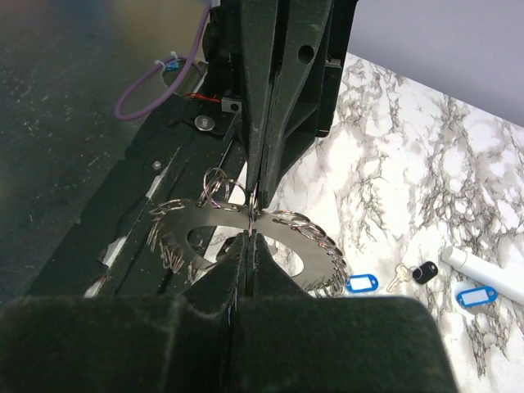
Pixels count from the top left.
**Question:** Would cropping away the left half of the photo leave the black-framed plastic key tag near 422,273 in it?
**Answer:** Yes

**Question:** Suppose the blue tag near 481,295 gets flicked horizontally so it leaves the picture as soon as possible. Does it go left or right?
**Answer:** Right

